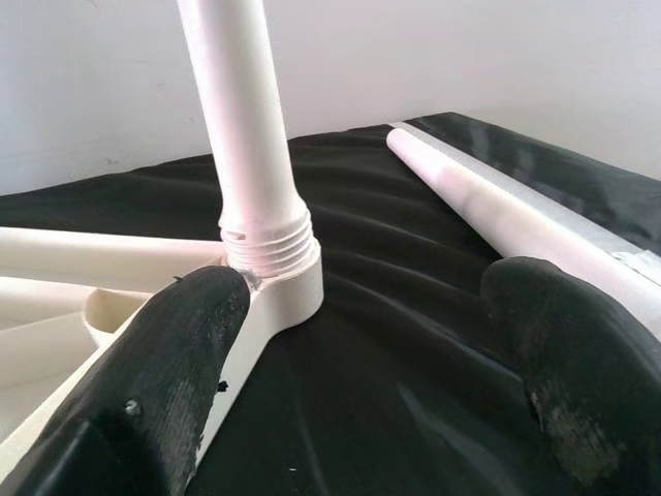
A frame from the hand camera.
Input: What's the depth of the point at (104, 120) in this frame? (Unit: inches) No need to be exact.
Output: 17 in
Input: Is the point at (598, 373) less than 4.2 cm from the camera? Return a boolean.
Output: False
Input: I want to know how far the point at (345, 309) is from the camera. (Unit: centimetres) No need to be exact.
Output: 24 cm
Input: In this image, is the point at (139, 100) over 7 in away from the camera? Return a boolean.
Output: True
